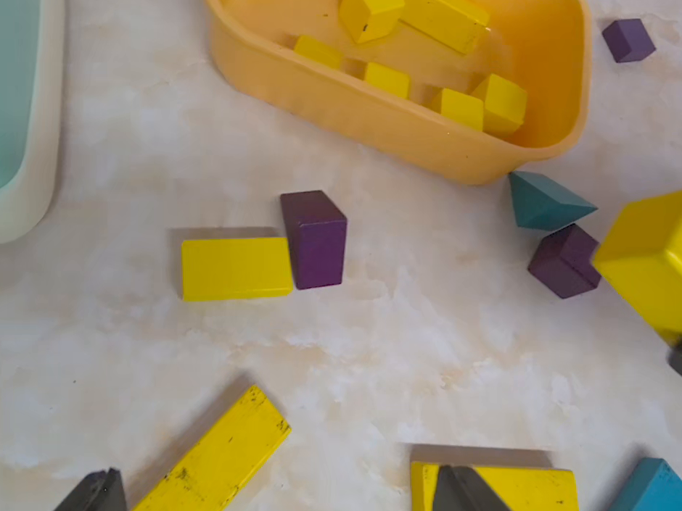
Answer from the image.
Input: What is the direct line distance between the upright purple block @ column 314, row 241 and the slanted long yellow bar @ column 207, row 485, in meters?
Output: 0.13m
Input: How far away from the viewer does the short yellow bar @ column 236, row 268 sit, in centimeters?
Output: 26cm
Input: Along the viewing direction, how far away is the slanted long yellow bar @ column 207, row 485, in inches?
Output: 9in
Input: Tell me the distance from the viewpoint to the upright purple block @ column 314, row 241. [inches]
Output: 11in
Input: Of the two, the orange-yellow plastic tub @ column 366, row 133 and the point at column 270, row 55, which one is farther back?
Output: The orange-yellow plastic tub @ column 366, row 133
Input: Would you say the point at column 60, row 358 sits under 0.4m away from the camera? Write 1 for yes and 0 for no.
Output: 1
